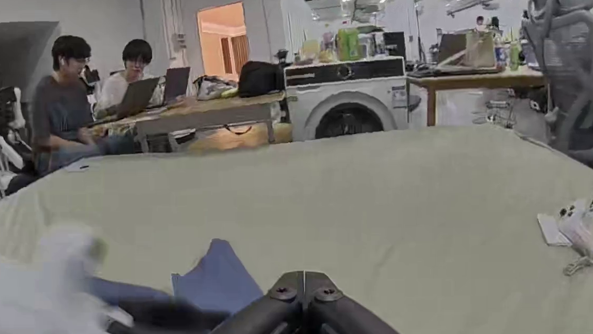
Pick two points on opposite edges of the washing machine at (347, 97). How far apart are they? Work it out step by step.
Real size ≈ 59.0 cm
Edge pixels: (287, 104), (407, 91)
Size in the image = √((407 - 287)² + (104 - 91)²) = 121 px
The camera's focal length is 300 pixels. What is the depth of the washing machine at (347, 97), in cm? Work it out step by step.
Distance from the camera = focal length · real size / size in the image = 300 · 59.0 / 121 = 146.3 cm
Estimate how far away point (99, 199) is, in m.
0.749
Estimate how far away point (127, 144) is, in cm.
159.6
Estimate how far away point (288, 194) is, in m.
0.691
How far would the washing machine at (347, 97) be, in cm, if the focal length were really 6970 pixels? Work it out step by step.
Distance from the camera = focal length · real size / size in the image = 6970 · 59.0 / 121 = 3398.6 cm
